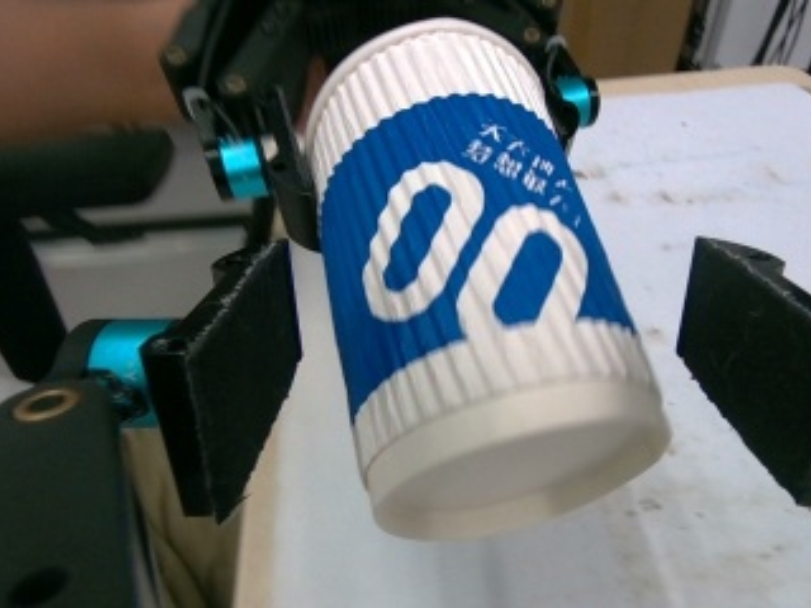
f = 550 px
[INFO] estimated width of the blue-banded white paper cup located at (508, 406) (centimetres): 5.1
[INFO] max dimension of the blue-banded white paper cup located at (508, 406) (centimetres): 10.8
